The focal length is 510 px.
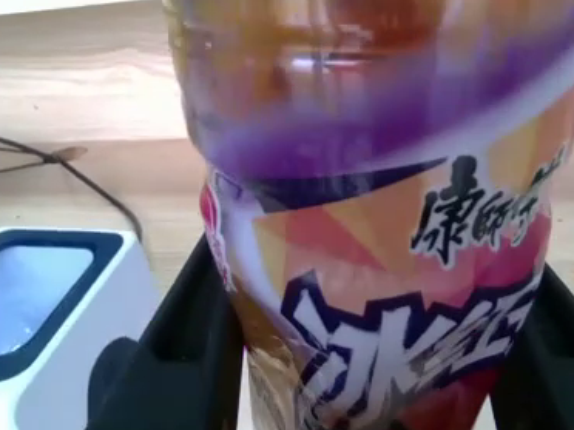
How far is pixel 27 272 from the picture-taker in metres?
0.266

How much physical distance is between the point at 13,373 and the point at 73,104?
47.7 centimetres

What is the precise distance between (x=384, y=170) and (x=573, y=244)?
1.028 feet

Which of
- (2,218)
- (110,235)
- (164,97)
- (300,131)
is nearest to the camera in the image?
(300,131)

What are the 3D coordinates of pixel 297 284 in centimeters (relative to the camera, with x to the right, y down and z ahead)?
(0.2, 1.0, 7.4)

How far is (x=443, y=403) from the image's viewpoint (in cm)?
8.4

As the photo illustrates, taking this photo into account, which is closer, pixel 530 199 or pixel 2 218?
pixel 530 199

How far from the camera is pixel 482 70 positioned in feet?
0.183

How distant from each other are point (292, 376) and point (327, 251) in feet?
0.092

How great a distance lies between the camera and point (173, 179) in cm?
50.3

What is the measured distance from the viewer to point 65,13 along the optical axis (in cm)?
56.5

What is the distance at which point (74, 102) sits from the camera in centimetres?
61.8

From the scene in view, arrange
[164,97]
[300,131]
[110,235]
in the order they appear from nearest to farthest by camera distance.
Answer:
[300,131] → [110,235] → [164,97]

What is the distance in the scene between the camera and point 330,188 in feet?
0.212

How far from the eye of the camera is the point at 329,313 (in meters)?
0.074

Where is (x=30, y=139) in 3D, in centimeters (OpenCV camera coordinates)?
(-31.8, -9.3, 65.8)

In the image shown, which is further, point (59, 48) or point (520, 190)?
point (59, 48)

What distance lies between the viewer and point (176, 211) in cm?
44.4

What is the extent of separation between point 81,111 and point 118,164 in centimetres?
10.9

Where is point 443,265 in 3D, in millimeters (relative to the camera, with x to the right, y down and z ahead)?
(22, 7, 69)

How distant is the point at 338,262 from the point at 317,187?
0.012 meters

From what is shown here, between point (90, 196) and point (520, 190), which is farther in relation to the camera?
point (90, 196)
